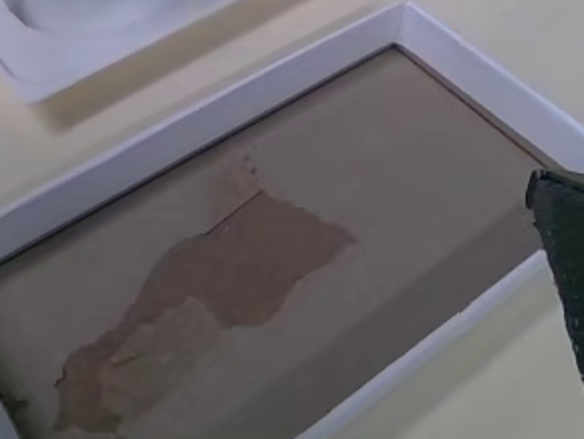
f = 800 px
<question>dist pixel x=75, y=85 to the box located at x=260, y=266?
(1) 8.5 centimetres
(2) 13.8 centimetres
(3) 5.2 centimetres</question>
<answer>1</answer>
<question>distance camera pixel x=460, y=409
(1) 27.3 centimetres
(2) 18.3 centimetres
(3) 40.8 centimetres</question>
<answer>2</answer>
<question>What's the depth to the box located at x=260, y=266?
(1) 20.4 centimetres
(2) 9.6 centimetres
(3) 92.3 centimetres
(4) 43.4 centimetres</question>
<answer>1</answer>
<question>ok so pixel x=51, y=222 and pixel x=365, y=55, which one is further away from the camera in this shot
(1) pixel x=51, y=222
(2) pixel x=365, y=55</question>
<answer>2</answer>
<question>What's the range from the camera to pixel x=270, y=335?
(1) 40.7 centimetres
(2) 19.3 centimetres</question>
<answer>2</answer>
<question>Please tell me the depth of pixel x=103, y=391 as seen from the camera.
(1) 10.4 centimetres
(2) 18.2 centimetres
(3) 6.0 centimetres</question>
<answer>2</answer>
